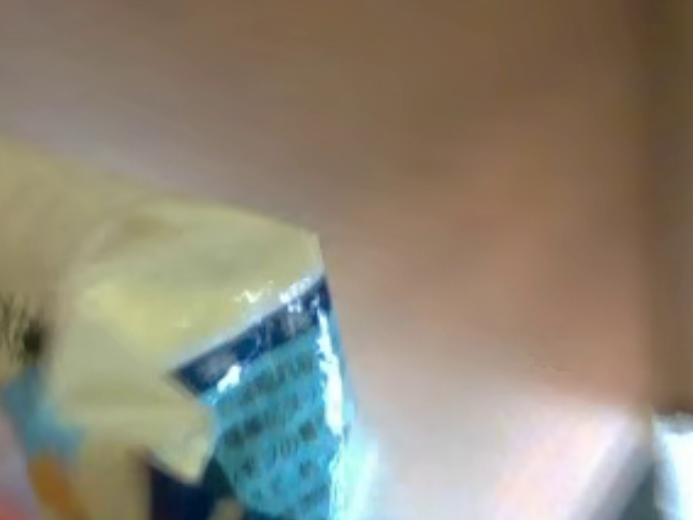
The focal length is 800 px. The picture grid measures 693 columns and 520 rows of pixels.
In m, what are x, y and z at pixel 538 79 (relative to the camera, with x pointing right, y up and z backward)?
(0.109, 0.107, -0.491)

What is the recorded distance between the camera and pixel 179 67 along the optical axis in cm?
26.2

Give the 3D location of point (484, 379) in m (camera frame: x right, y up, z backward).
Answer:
(0.075, -0.068, -0.481)

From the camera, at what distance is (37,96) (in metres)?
0.218

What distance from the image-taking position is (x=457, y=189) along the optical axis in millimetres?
428

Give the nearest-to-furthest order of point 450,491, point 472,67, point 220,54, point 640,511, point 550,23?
point 220,54 < point 472,67 < point 450,491 < point 550,23 < point 640,511

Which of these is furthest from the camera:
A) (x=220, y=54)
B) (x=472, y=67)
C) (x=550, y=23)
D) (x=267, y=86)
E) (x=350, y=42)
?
(x=550, y=23)

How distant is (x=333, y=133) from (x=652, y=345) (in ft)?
1.582

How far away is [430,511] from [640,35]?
1.263 feet

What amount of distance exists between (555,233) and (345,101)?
241 millimetres

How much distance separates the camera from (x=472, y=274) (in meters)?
0.452

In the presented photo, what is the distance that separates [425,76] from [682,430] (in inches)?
22.18

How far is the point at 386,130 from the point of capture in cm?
36.9

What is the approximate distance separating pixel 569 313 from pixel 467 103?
203mm

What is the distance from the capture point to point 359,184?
35.6 centimetres

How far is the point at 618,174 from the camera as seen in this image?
618 millimetres

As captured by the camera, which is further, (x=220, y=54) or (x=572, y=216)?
(x=572, y=216)

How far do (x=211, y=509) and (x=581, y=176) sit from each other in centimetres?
51.8

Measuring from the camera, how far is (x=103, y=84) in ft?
0.777

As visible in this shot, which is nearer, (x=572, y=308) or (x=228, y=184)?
(x=228, y=184)

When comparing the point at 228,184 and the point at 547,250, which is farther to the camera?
the point at 547,250

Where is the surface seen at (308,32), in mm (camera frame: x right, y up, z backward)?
(-16, 90, -315)

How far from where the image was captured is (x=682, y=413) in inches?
32.42
